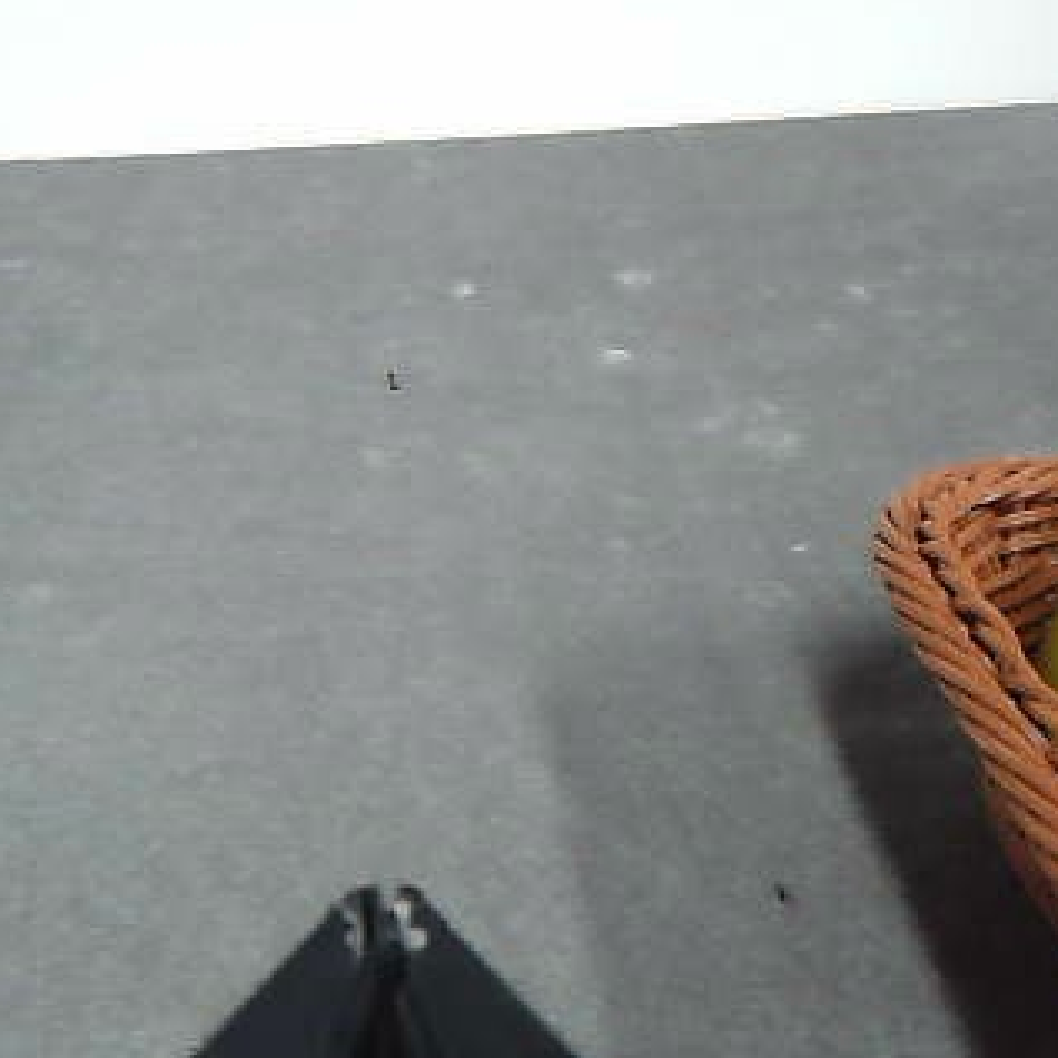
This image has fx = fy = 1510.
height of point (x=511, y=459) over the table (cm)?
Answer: 0.0
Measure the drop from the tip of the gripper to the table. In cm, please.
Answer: 11.7
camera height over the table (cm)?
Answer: 21.3
